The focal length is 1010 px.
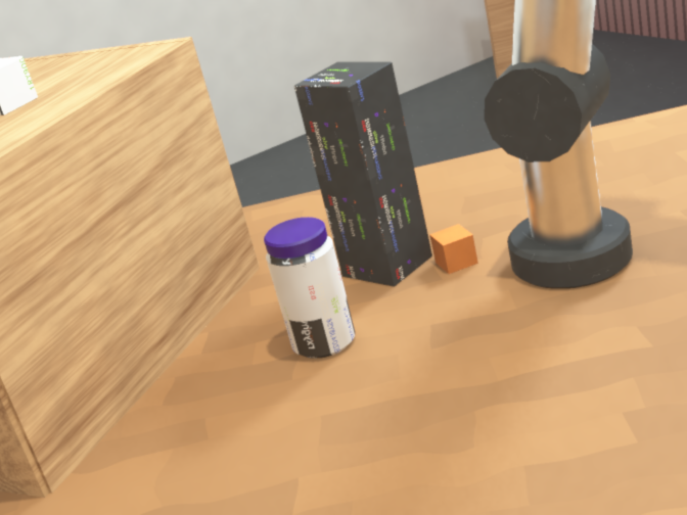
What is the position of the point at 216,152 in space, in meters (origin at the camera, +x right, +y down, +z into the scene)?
(-0.136, -0.112, 1.075)

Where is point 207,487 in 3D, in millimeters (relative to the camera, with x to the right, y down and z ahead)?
(-110, 186, 808)

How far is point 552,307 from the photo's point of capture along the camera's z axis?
36.84 inches

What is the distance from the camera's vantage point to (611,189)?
1.130 meters

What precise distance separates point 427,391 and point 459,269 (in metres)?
0.213

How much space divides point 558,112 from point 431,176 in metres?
0.409

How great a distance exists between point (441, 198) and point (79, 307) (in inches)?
19.54

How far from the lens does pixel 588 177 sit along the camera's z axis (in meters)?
0.938

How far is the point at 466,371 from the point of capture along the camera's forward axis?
2.864 ft

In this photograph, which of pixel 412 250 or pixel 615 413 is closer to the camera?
pixel 615 413

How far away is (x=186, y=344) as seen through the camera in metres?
1.024

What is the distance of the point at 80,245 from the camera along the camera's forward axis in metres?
0.882

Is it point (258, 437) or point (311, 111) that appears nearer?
point (258, 437)

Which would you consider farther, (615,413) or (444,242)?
(444,242)

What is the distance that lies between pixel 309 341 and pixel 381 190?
0.575ft

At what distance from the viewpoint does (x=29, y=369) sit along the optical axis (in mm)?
825

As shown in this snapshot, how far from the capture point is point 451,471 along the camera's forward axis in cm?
75.9
